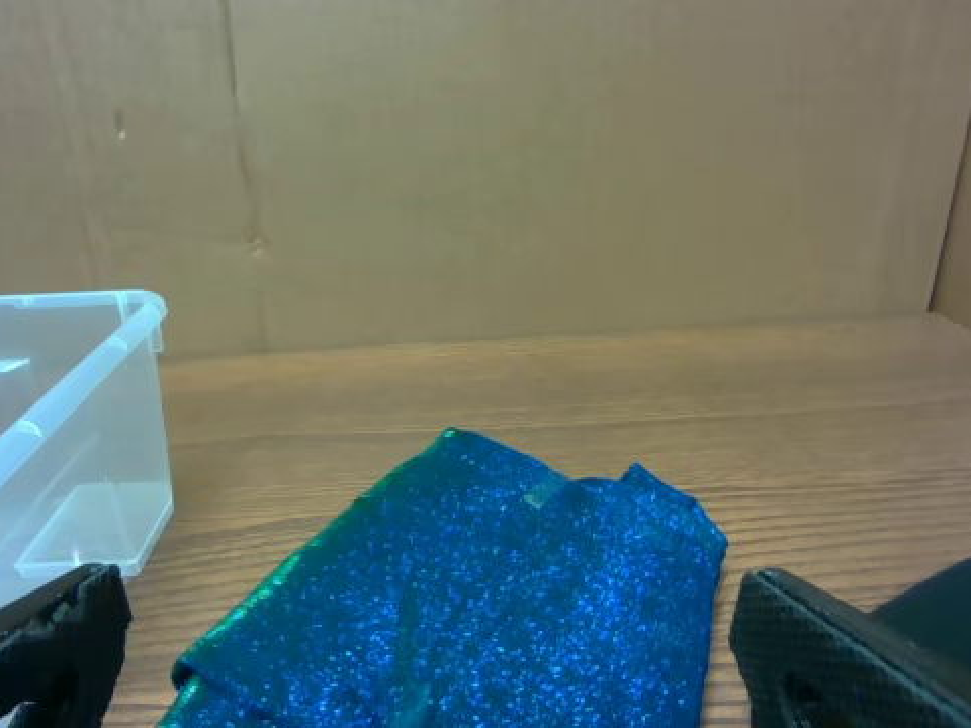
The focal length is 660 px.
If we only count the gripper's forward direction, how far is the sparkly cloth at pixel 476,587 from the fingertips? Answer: Approx. 15.9 cm
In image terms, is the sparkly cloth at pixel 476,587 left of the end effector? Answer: No
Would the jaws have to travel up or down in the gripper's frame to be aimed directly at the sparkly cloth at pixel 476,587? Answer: Down
